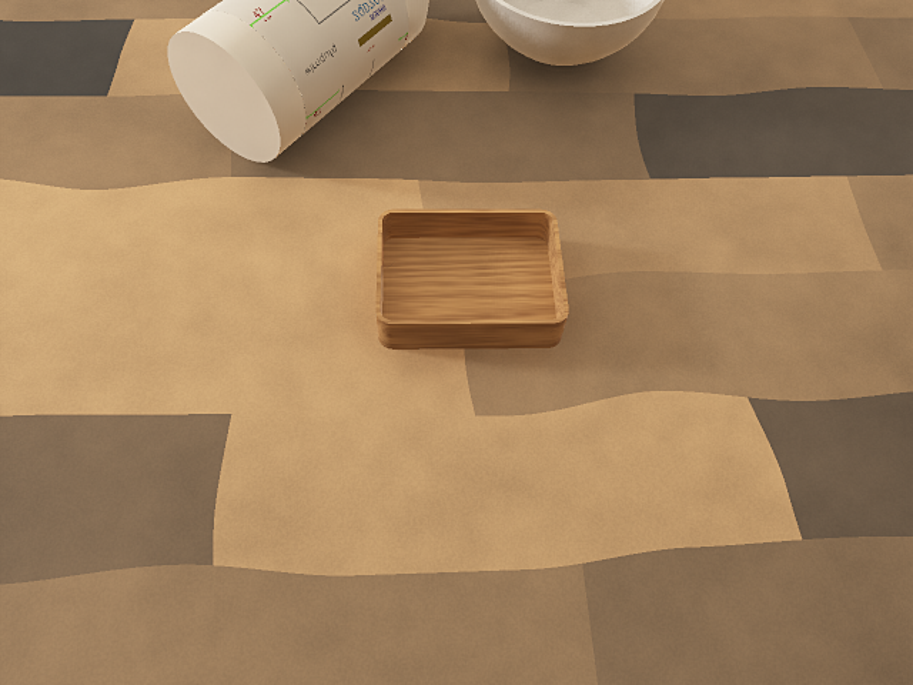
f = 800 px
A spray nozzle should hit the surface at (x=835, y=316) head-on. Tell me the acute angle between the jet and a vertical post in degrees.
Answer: About 0°
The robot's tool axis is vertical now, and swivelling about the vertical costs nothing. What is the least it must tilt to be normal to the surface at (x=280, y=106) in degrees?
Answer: About 73°
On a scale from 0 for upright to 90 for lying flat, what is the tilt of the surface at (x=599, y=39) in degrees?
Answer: About 11°
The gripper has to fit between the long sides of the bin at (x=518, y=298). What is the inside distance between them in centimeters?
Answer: About 4.9 centimetres
